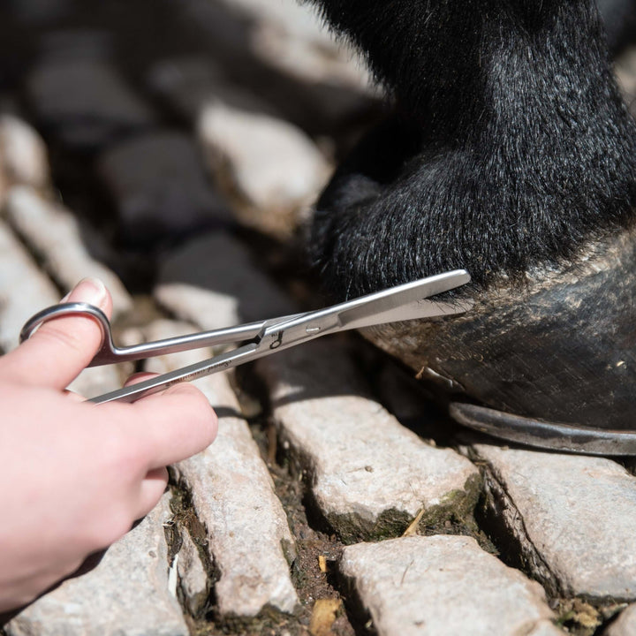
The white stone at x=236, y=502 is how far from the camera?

about 39.1 centimetres

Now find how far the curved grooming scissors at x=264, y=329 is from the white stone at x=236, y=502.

about 6.2 centimetres

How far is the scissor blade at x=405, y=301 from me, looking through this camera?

about 38.7 centimetres

